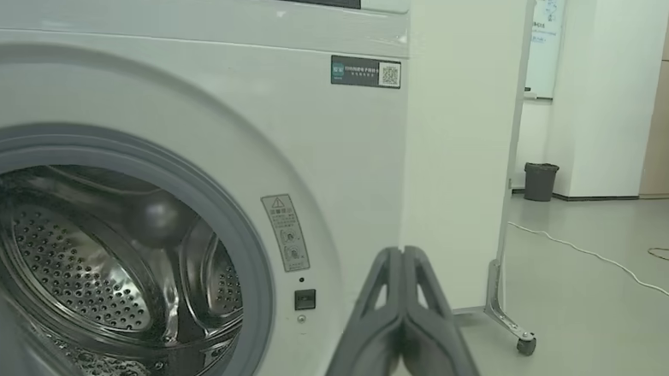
What is the distance between the camera and the dark bin at 540,181 in cm?
Answer: 307.9 centimeters
Is point 506,343 farther from the camera than point 156,72, or is it the other way around?
Answer: point 506,343
Does point 449,53 sit beyond the 86 centimeters mark from the camera? Return a boolean.
Answer: true
How far does point 556,107 lie from the point of view of this shot in cm?
Answer: 309.0 centimeters
For this image, is the camera closer to point 453,266 or not, when compared with point 167,114? Return a boolean.
Answer: false
What's the distance from my viewpoint to point 272,328 in cm?
Answer: 42.8 centimeters
Give an estimate of the distance between point 272,328 and the dark bin at 540,181. Give it in cm.
Answer: 312.9 centimeters
